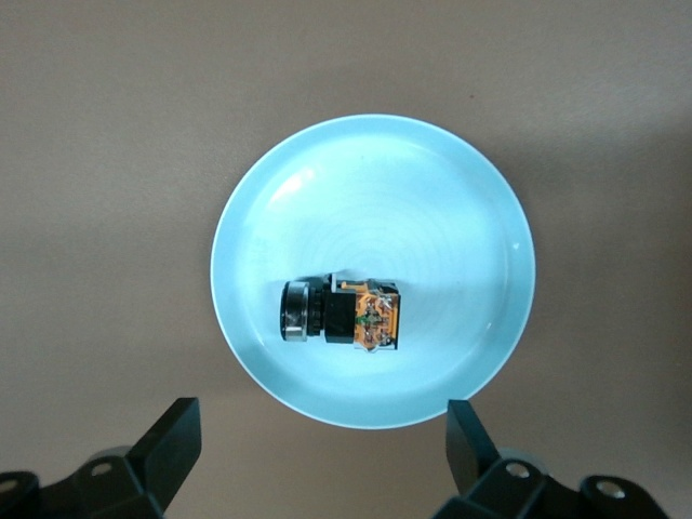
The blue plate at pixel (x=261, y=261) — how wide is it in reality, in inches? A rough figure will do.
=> 7 in
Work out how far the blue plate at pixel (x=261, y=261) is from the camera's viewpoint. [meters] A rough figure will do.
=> 0.26 m
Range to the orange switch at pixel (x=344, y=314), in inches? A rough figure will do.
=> 9 in
